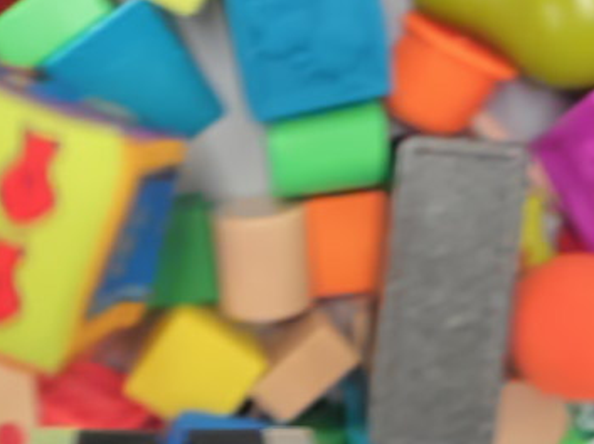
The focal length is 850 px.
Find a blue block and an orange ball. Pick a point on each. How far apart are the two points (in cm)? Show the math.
Blue block: at (305, 14), depth ≈ 31.2 cm
Orange ball: at (589, 328), depth ≈ 33.1 cm
Offset in the image plane ≈ 16.2 cm
Depth offset = 33.1 - 31.2 = 1.9 cm
Distance = √(offset in the image plane² + depth offset²) = √(16.2² + 1.9²) = 16.3 cm
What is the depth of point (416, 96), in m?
0.336
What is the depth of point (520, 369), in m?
0.358
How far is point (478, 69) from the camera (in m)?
0.329
